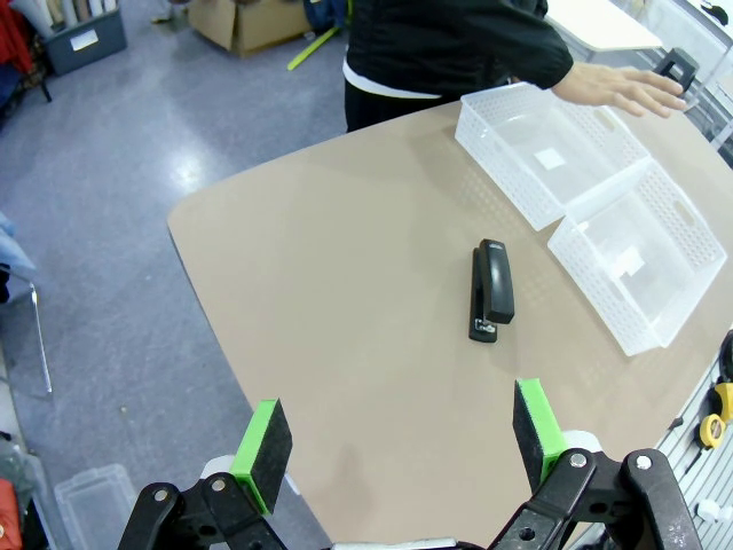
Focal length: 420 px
What's the distance to the point at 289,80 from the camera position?
1945 mm

What's the distance to the point at 517,469 from the camera position?
397 mm

What's the distance to the point at 608,41 from the camera position?
932 mm

